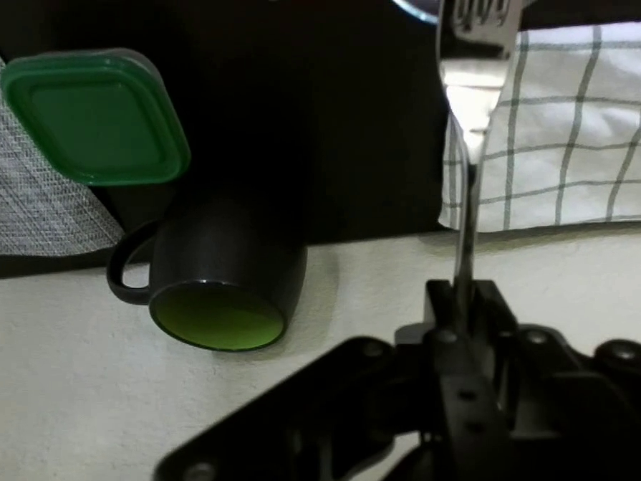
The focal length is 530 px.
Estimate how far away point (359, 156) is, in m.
0.374
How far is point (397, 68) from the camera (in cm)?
31.7
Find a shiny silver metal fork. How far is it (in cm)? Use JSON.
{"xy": [472, 128], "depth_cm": 16.3}
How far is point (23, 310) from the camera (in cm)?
46.8
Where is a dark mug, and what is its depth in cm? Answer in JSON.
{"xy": [225, 251], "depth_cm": 32.0}
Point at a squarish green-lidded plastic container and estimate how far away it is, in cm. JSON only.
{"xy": [95, 122], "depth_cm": 30.7}
